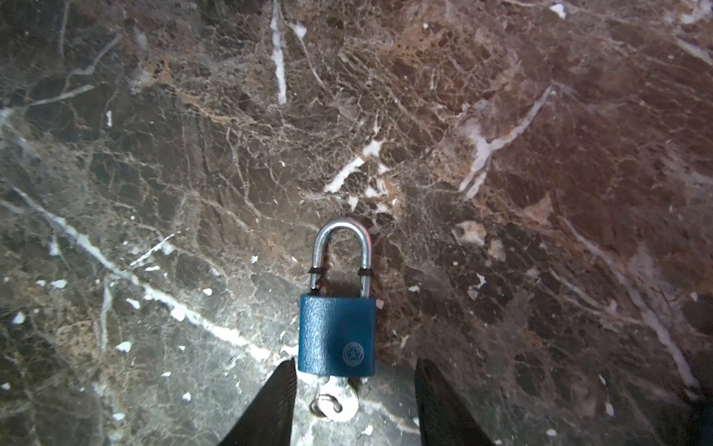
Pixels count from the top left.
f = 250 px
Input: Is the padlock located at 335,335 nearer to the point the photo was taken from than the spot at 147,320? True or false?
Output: true
